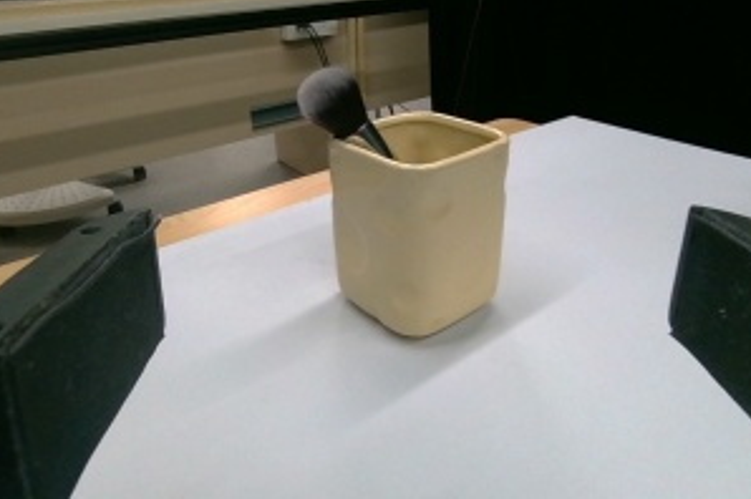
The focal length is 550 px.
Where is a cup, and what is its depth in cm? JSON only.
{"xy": [419, 200], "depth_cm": 27.1}
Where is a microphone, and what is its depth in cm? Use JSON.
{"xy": [326, 94], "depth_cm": 29.2}
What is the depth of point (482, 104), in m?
1.613
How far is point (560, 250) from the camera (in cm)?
40.1
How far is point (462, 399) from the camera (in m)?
0.273
